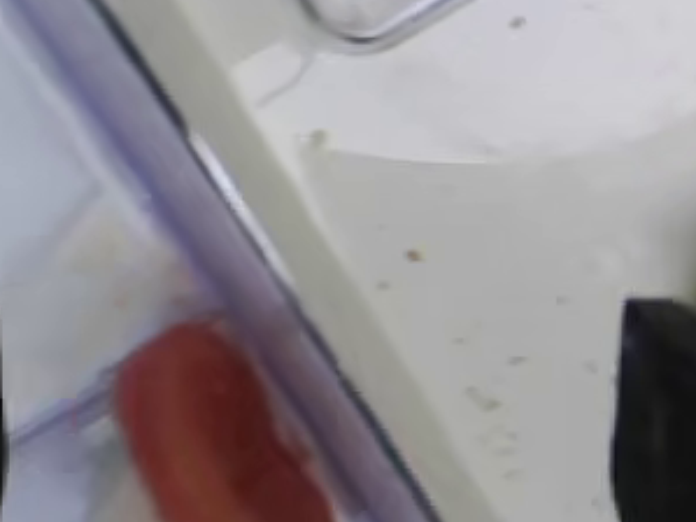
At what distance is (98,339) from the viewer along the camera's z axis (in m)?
0.240

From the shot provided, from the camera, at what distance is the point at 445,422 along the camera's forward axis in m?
0.258

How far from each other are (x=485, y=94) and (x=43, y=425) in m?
0.116

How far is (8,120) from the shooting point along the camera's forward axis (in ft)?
0.715

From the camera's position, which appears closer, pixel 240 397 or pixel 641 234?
pixel 240 397

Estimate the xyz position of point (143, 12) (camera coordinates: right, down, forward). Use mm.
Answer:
(-39, -47, 212)

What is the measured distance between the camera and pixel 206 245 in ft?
0.772

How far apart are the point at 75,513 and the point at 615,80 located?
0.148 m

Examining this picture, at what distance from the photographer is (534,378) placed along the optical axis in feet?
0.842

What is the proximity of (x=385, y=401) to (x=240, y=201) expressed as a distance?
5.6 cm

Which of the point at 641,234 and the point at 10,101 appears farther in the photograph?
the point at 641,234

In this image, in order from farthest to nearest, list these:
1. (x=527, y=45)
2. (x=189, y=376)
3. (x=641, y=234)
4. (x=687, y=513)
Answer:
(x=641, y=234) > (x=527, y=45) > (x=189, y=376) > (x=687, y=513)

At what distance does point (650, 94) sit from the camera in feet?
0.767

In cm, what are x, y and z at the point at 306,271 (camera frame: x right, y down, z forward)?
(-0.9, 0.2, 23.8)

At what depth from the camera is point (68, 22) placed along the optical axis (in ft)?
0.696

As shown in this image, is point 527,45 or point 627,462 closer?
point 627,462

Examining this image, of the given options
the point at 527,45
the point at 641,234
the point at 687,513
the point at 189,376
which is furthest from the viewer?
the point at 641,234

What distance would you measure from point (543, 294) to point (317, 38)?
0.075 metres

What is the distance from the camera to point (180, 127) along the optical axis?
8.83 inches

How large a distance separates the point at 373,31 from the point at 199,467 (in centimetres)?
8.8

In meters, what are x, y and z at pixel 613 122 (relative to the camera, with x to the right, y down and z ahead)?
(0.054, -0.028, 0.235)

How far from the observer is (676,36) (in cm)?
22.9

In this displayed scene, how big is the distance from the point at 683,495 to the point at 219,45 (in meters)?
0.136
